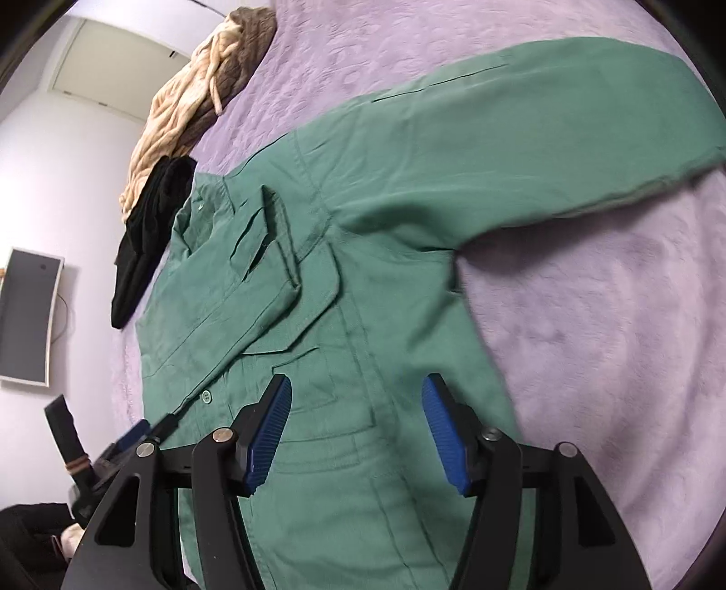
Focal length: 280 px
**Question:** Along the viewing direction, how far away is the spot at pixel column 466, row 400? (Unit: cm) Answer in JSON.
**Answer:** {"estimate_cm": 12.5}

**Question:** From where this photo was taken, how far away is the spot at pixel column 305, row 88? (Unit: cm) Answer in JSON.
**Answer:** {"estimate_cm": 28.3}

**Question:** What's the distance from my viewpoint to the spot at pixel column 529, row 310? (Unit: cm) Answer in JSON.
**Answer:** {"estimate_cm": 12.5}

**Question:** The spot at pixel column 482, row 449 nearer to the lens than the spot at pixel column 566, row 175? Answer in JSON.
**Answer:** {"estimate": true}

**Question:** As seen in the photo, which lies farther from the camera: the spot at pixel column 164, row 121 or the spot at pixel column 492, row 268? Answer in JSON.
**Answer:** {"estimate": "spot at pixel column 164, row 121"}

